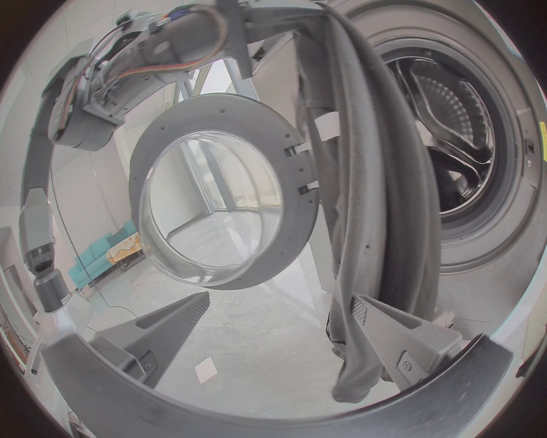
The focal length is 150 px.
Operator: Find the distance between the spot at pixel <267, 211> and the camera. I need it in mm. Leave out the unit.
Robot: 290
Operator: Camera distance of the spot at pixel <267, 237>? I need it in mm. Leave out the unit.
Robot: 310
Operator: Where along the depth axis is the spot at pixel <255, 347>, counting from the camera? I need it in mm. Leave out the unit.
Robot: 395
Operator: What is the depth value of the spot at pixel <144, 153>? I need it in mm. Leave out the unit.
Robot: 232
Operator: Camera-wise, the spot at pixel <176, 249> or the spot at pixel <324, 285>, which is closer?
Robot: spot at pixel <176, 249>
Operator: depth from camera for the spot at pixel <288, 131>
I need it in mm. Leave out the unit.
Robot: 240
